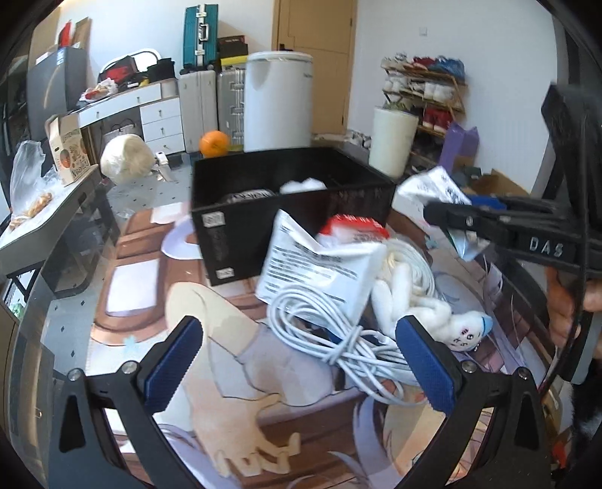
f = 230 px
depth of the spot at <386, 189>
19.2cm
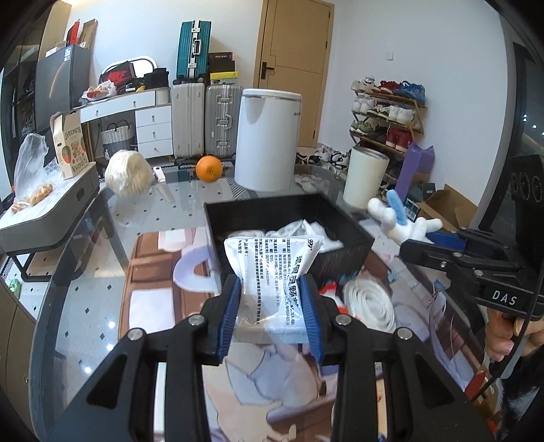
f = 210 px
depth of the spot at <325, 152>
207.6cm
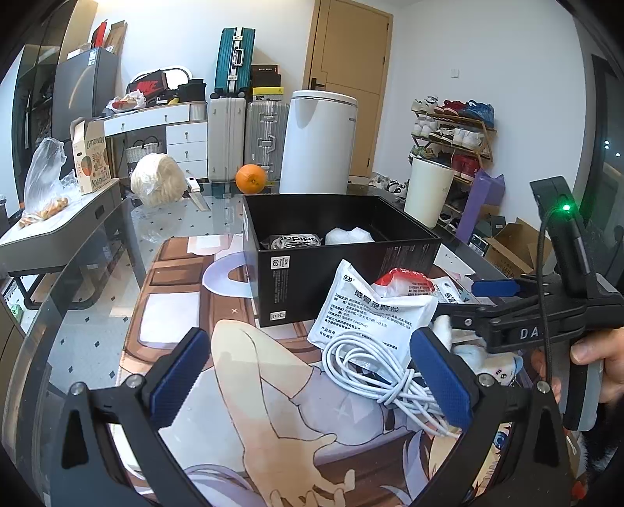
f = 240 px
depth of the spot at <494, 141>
114.6cm
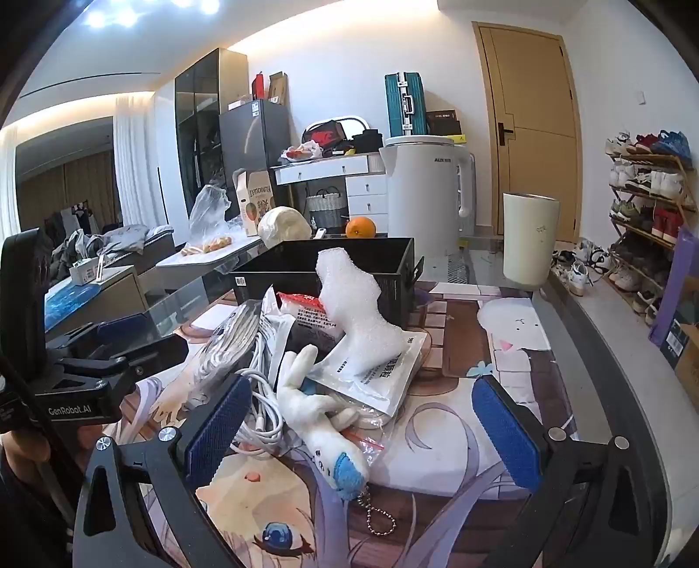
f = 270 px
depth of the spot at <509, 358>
21.1cm
